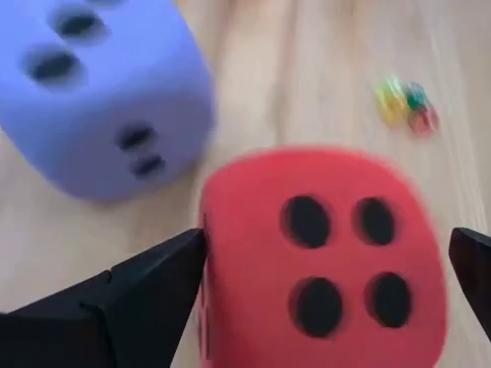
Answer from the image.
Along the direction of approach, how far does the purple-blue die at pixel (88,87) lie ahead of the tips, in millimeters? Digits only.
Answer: 28
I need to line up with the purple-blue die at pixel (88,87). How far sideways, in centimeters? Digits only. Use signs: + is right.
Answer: -8.5
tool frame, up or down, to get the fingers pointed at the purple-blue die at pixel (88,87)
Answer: up
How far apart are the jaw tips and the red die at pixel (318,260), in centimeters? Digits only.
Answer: 1.1
